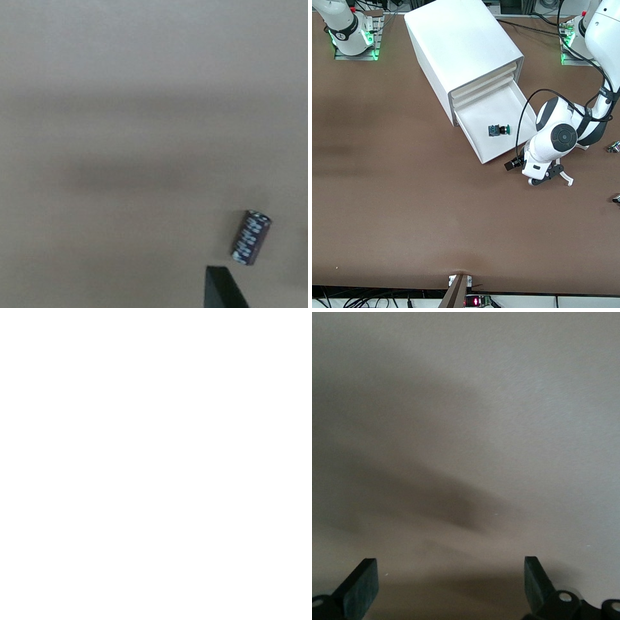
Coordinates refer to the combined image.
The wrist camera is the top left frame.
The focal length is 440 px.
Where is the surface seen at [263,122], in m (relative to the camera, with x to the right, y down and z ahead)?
(0.129, -0.038, 0.539)

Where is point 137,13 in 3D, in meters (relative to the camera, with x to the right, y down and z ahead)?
(-0.019, -0.162, 0.493)

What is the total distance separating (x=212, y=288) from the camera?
14.6 centimetres

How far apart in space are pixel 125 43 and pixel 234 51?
0.128 m

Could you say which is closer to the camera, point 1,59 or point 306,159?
point 1,59

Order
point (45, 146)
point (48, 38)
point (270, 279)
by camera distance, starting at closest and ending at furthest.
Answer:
point (48, 38) → point (45, 146) → point (270, 279)

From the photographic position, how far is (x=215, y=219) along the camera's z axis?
22.36 inches

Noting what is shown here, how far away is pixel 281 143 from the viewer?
1.794 feet

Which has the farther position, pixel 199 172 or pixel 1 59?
pixel 199 172

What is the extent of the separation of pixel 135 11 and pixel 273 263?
36.0cm

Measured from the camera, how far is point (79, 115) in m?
0.521

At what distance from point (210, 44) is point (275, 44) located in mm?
76

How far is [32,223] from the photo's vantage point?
554mm

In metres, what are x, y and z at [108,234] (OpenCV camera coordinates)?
(-0.059, 0.102, 0.564)

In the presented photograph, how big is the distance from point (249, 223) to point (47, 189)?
252 millimetres

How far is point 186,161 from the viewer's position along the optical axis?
1.788 ft

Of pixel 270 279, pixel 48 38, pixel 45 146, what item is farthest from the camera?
pixel 270 279

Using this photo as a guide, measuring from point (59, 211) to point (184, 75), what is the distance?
0.750 ft

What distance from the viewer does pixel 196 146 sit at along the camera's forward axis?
0.541 meters

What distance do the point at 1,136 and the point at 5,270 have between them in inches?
7.13

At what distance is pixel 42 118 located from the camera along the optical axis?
51.8 centimetres

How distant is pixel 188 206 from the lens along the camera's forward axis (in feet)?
1.840

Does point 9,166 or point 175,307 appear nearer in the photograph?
point 9,166
